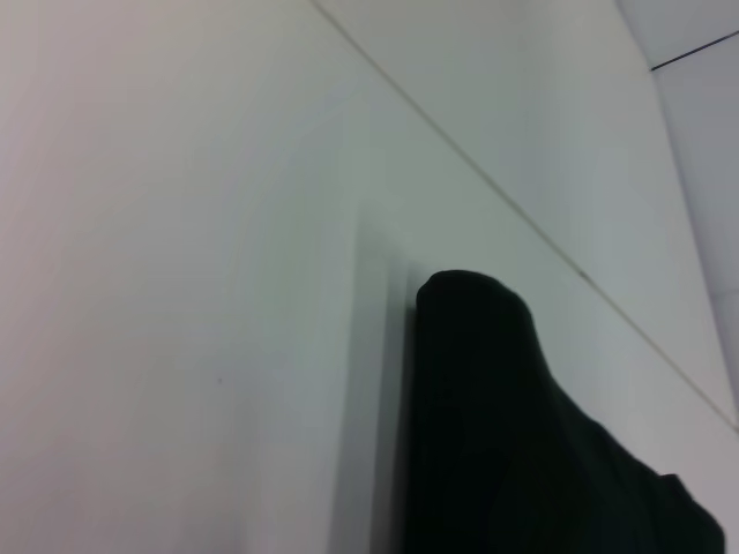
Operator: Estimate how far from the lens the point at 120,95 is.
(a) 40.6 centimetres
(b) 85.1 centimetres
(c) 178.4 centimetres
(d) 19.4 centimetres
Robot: d
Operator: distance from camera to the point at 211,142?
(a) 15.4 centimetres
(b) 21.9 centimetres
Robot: b
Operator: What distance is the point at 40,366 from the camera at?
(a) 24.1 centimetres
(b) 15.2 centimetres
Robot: b
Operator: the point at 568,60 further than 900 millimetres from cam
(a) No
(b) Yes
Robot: a
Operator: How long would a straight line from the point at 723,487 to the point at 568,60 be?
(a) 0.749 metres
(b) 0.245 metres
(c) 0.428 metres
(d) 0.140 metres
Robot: c
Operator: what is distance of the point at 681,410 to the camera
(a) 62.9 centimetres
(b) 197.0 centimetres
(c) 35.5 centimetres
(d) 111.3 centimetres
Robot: a
